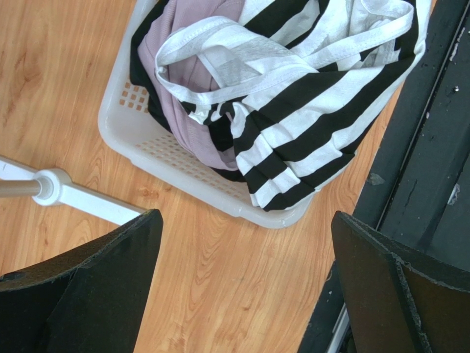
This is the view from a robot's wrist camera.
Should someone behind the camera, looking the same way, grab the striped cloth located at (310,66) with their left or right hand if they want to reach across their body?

left

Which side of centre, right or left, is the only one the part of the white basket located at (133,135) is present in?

left

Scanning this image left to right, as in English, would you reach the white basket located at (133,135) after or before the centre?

before

